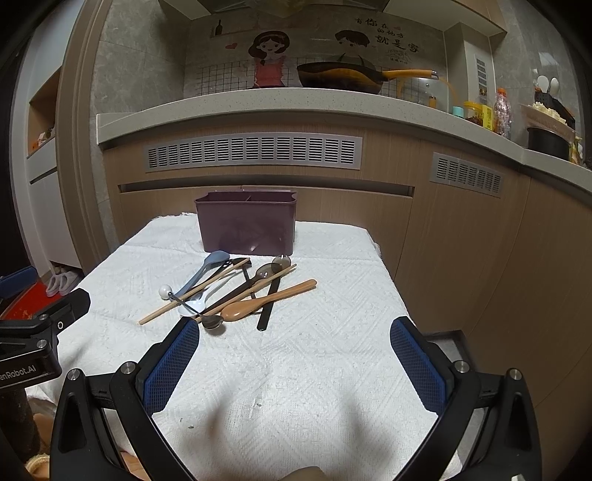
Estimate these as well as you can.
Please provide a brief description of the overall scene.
The scene shows a kitchen with wood-toned panels beneath a pale counter, on which a pan and several containers stand. In front of the counter, a table with a white covering holds a pile of mixed utensils and a dark purplish container. Black gripper fingers with blue textured pads extend into the view from the lower edge.
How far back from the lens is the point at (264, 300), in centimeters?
Approximately 29.5 cm.
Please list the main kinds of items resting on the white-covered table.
Assorted utensils and a utensil holder
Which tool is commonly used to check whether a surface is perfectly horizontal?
A spirit level
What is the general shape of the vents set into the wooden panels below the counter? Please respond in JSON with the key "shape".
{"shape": "rectangular"}
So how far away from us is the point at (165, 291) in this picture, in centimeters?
Roughly 29.1 cm.
